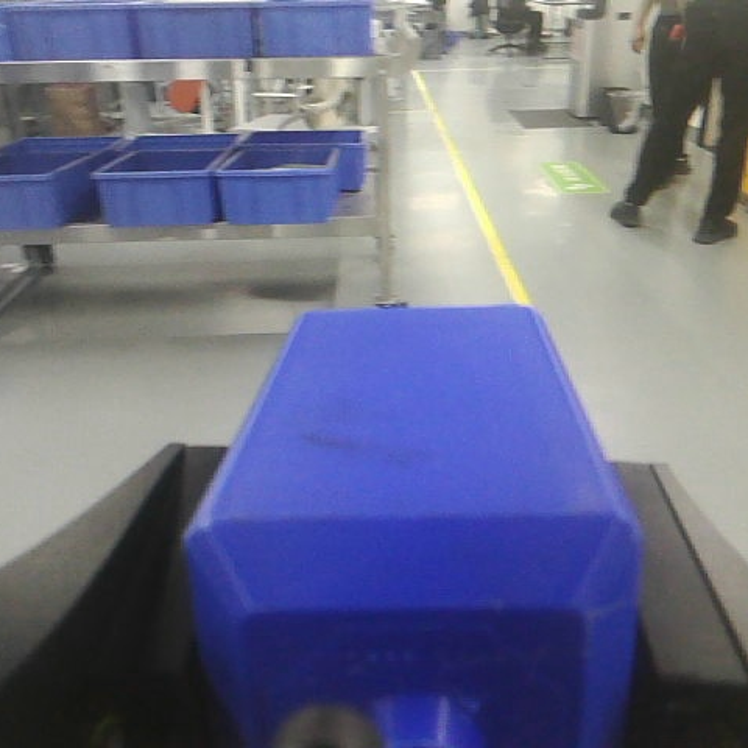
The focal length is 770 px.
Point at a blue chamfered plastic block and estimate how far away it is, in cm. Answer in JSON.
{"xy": [415, 536], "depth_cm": 7.4}
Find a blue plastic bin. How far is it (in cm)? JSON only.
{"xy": [268, 186], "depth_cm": 222.9}
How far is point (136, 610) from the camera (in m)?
0.09
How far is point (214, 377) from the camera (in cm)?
222.4
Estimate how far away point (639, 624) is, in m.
0.08
